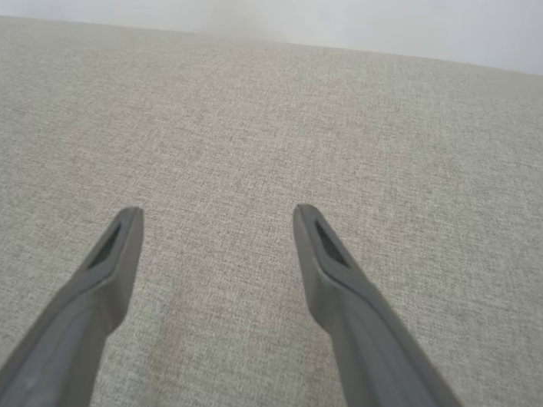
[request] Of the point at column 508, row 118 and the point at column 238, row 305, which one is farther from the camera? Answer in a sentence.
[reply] Of the point at column 238, row 305 and the point at column 508, row 118, the one with the larger depth is the point at column 508, row 118.
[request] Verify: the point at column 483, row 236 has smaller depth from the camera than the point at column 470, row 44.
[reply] Yes
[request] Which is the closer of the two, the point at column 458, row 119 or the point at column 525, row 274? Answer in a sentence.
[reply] Out of the point at column 458, row 119 and the point at column 525, row 274, closest to the camera is the point at column 525, row 274.
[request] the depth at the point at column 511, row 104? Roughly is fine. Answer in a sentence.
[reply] The point at column 511, row 104 sits 27 centimeters from the camera.
